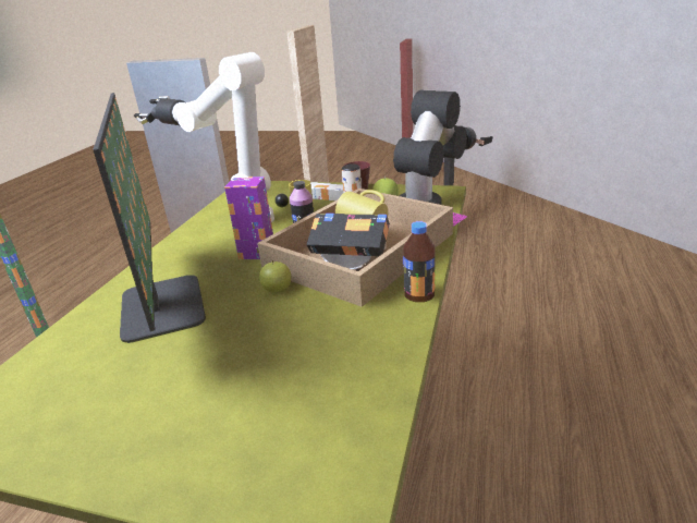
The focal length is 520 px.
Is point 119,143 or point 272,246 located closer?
point 119,143

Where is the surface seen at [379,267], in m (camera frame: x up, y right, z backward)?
(-0.013, 0.066, -1.096)

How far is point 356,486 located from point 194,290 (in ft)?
2.100

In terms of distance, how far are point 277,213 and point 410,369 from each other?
81.0cm

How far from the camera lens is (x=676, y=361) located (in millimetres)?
2213

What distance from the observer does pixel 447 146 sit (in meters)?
1.550

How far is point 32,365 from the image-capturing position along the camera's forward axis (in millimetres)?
984

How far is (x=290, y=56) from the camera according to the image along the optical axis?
2669mm

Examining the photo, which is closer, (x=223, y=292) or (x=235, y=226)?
(x=223, y=292)

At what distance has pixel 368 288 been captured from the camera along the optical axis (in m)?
1.082

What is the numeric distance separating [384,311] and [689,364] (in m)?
1.812

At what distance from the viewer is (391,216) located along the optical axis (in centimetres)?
143.3

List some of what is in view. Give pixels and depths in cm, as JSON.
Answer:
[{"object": "box", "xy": [349, 234], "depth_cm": 116.3}, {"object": "bottle", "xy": [419, 265], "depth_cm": 103.5}]

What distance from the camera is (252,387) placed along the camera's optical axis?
2.906 ft

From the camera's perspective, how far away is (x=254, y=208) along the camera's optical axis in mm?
1232

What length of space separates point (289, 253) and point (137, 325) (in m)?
0.349

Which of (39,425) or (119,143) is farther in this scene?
(119,143)

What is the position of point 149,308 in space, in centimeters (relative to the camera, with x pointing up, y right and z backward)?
(-7.9, -33.3, -86.3)
